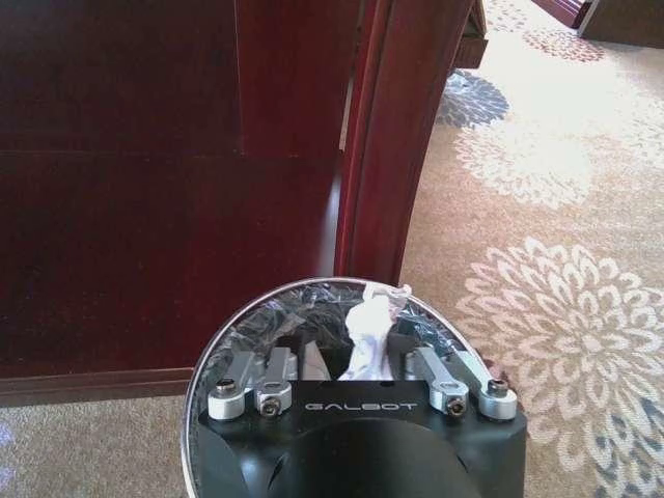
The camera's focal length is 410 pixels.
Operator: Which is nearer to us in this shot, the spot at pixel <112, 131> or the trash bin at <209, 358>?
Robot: the trash bin at <209, 358>
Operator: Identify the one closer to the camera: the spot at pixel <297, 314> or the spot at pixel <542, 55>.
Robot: the spot at pixel <297, 314>
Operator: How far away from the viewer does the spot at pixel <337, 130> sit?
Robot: 0.761 m
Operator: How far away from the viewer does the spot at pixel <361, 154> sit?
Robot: 0.362 m
